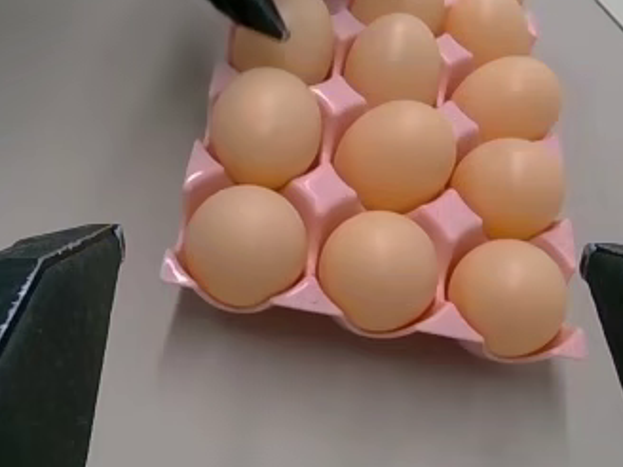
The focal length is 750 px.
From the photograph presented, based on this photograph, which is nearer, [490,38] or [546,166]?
[546,166]

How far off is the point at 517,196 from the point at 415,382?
72 millimetres

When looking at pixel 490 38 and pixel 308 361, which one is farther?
pixel 490 38

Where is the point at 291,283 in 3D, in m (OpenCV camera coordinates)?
(-0.006, 0.015, 0.225)

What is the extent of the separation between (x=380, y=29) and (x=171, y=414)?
16.5 cm

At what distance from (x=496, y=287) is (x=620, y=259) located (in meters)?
0.135

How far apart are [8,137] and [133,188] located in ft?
0.174

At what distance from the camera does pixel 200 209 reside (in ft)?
0.761

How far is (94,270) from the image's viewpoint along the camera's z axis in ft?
0.304

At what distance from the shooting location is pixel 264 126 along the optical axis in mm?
245

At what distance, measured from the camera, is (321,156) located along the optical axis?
26.2 cm

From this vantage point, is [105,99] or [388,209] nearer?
[388,209]

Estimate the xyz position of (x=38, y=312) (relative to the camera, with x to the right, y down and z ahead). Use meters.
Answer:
(-0.026, 0.008, 0.072)

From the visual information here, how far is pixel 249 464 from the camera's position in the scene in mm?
216

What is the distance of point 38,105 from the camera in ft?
0.964

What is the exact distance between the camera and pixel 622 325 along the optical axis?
9.6 centimetres

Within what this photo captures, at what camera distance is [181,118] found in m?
0.304

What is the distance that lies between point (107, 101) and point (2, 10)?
0.075 metres

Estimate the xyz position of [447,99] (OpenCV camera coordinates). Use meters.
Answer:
(0.056, -0.056, 0.306)

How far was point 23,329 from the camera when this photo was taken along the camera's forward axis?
6.9cm

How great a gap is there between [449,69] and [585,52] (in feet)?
0.383
